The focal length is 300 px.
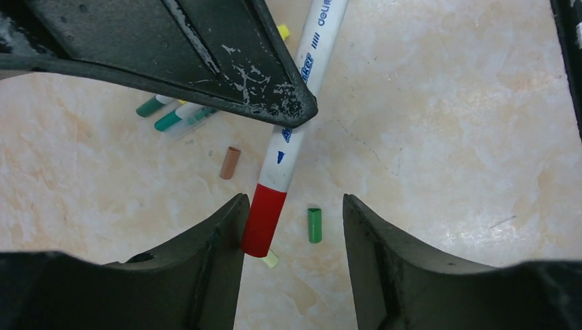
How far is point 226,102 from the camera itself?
0.097 metres

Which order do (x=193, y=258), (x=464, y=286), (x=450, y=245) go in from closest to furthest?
1. (x=464, y=286)
2. (x=193, y=258)
3. (x=450, y=245)

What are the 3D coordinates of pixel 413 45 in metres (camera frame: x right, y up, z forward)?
(0.091, 0.093, 0.228)

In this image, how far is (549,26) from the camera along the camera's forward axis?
0.203 meters

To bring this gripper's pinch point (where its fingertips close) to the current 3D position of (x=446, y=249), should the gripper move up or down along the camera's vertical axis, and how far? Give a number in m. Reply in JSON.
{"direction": "down", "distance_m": 0.051}

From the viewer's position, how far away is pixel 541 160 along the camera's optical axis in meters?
0.217

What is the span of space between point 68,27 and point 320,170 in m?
0.209

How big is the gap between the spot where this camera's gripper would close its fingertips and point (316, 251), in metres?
0.146

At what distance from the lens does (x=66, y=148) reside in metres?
0.348

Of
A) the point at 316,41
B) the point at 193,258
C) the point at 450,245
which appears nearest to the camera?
the point at 193,258

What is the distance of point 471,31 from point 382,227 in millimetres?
194

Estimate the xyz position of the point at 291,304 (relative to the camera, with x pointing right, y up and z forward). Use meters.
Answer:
(-0.004, -0.140, 0.296)

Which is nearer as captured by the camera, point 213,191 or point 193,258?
point 193,258

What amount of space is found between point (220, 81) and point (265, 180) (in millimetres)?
41

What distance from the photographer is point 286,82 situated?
0.328 ft

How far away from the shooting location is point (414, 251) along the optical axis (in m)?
0.079

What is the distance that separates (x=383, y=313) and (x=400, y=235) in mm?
24

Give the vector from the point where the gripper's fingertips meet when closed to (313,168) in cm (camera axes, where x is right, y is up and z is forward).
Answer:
(1.6, 1.7, 11.7)

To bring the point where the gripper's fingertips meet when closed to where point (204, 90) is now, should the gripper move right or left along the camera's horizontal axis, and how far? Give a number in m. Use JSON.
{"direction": "left", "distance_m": 0.029}

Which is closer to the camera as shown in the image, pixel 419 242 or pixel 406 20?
pixel 419 242

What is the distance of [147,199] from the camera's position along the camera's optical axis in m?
0.325

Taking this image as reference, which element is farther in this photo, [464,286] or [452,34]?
[452,34]

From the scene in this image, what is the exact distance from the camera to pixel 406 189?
24.7cm

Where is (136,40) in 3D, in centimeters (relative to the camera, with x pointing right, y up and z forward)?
(-4.6, 3.6, 8.5)

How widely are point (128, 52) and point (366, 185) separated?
0.209m

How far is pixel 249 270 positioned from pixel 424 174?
19.3 centimetres

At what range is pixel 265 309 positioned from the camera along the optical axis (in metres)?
0.305
